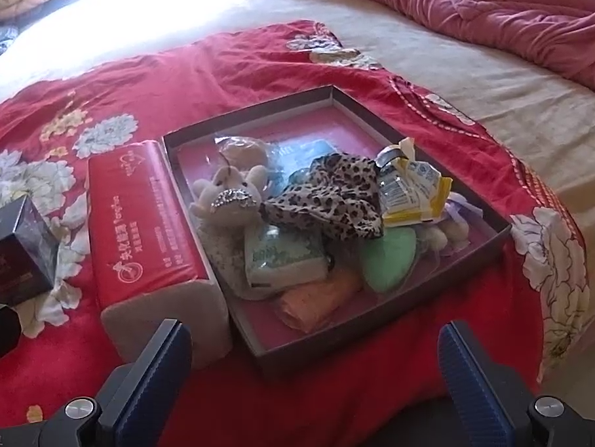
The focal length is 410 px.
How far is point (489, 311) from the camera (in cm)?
28.7
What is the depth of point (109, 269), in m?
0.22
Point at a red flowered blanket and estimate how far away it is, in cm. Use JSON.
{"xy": [244, 445], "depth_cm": 23.3}
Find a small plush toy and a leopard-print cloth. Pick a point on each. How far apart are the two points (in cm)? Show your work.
Small plush toy: at (229, 199), depth ≈ 27.6 cm
Leopard-print cloth: at (335, 202), depth ≈ 25.5 cm
Difference in the image plane ≈ 7.2 cm
Depth difference = 27.6 − 25.5 = 2.1 cm
Straight-line distance = √(difference in the image plane² + depth difference²) = √(7.2² + 2.1²) = 7.5 cm
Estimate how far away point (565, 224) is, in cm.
34.2
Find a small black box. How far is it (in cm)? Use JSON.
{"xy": [11, 253], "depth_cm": 29.0}
